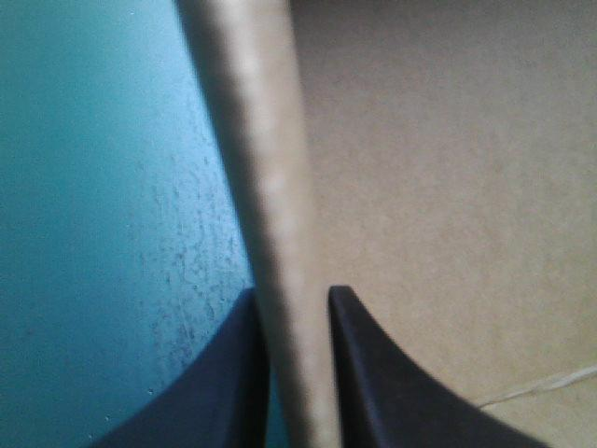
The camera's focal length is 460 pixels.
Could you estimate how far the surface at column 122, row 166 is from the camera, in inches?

Estimated at 15.0in.

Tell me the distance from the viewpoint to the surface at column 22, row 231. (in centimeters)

Depth: 34.9cm.

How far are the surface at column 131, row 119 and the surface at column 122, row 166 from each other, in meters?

It's about 0.045m.

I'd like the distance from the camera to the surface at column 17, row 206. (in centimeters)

I'd say 35.5cm.

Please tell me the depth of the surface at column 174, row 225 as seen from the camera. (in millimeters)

I'd say 368mm.

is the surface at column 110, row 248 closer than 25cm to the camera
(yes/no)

no

